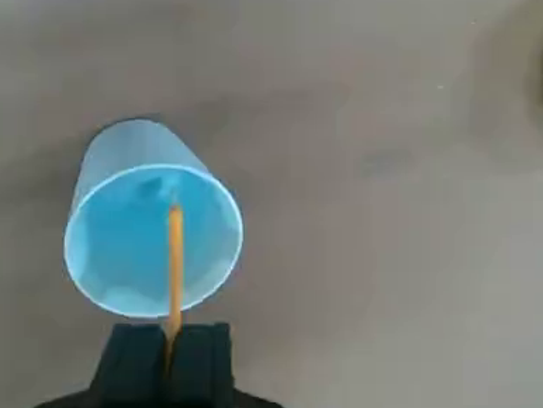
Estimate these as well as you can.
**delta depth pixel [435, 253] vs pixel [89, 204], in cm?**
12.1 cm

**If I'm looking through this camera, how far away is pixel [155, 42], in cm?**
27.0 cm

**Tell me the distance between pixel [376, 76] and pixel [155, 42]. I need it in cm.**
12.7 cm

